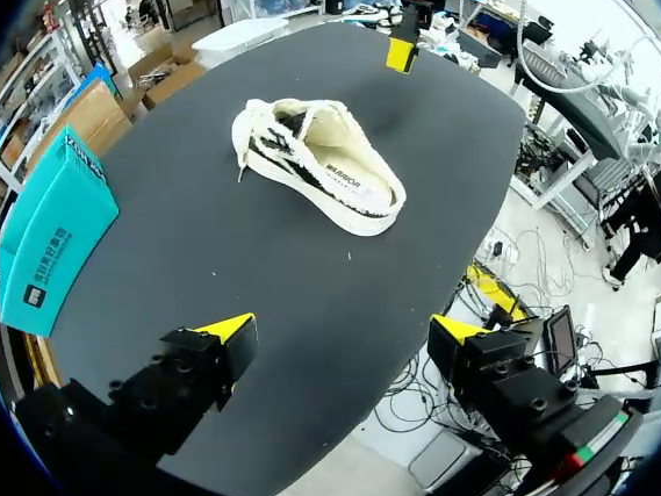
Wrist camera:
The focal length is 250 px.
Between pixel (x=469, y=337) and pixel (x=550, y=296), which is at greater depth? That's pixel (x=550, y=296).
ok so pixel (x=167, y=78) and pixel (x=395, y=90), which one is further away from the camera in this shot Pixel (x=167, y=78) is the farther one.
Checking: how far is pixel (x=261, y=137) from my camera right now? About 265 mm.
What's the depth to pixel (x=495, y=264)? The depth is 1035 mm.
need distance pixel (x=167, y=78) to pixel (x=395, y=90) The distance is about 1810 mm.
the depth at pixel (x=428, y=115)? Depth: 369 mm.
